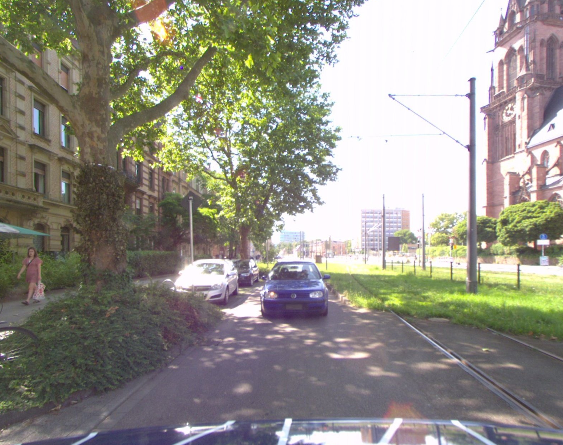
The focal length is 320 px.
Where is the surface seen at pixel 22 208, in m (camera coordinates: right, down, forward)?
(-13.68, -0.62, 17.65)

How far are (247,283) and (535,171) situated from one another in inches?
2230

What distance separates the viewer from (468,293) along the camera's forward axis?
424 inches

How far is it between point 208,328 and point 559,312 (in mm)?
8731

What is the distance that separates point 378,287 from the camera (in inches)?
595

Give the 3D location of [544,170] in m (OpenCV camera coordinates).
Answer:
(42.16, -8.20, 52.17)

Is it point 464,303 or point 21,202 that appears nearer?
point 464,303

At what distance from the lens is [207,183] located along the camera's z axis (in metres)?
50.8

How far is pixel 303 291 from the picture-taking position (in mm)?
8180

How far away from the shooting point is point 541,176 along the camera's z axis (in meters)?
52.0

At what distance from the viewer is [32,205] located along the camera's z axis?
60.4 feet

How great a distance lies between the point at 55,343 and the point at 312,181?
20434 mm

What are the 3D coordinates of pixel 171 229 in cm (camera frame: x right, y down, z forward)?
(-1113, 87, 3332)

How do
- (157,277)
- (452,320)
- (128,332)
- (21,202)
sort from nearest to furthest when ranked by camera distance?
(128,332) → (452,320) → (21,202) → (157,277)

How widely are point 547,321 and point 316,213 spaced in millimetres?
19276

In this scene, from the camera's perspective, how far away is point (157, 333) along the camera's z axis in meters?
5.01

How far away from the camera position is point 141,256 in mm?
20049

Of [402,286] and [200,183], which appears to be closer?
[402,286]

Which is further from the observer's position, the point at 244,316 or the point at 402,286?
the point at 402,286

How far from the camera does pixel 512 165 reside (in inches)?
2525

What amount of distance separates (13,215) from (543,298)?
25.0 metres

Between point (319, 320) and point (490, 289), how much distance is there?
32.4 ft

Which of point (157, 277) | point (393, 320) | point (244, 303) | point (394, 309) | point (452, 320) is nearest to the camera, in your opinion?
point (452, 320)
